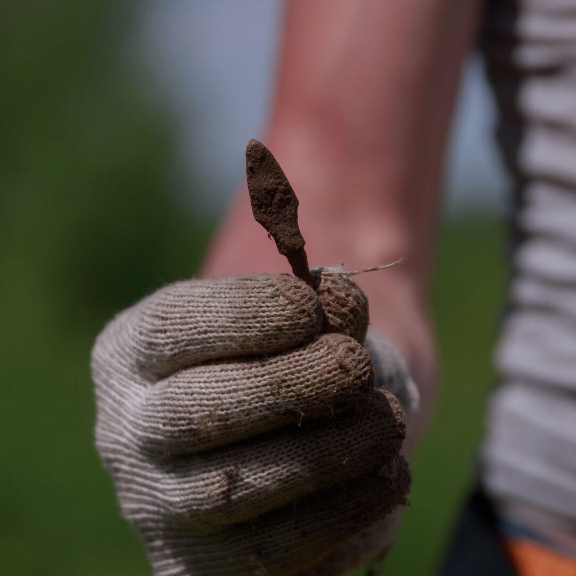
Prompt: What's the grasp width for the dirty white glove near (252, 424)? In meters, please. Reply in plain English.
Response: The width across the dirty white glove near (252, 424) works out to 0.103 m.

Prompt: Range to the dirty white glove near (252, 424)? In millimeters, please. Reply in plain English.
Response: In camera coordinates, the dirty white glove near (252, 424) has a depth of 367 mm.

